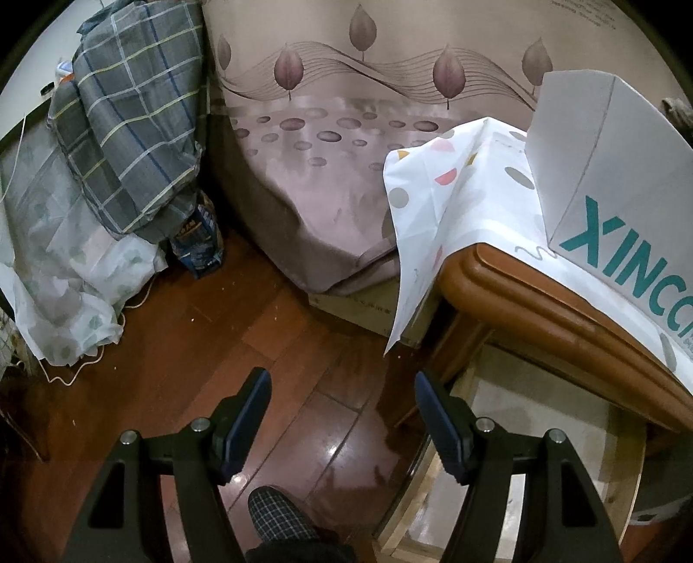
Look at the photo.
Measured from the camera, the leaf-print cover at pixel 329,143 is 42.4 centimetres away.
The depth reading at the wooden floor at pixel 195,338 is 61.1 centimetres.
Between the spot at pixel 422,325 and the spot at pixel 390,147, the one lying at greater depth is the spot at pixel 422,325.
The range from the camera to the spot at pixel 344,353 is 59.0 centimetres.
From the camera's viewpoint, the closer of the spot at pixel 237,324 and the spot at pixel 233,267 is the spot at pixel 237,324.
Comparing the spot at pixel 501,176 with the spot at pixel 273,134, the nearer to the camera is the spot at pixel 501,176.
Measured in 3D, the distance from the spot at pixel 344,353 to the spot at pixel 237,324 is 27.9 centimetres.
